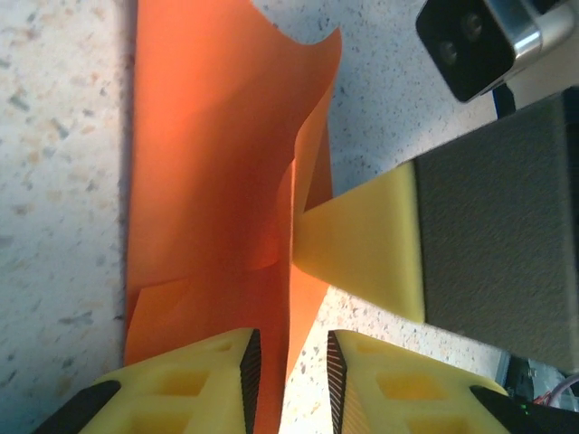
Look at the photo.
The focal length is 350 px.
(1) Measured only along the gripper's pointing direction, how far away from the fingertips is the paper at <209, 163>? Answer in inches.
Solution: About 1.5 inches
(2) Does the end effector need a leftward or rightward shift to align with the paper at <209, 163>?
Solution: Left
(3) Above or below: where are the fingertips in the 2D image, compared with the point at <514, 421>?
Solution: Above
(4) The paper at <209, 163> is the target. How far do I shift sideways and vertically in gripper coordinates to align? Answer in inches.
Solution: Left by 1.1 inches / up by 1.5 inches
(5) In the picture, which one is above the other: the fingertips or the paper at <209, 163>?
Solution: The paper at <209, 163>
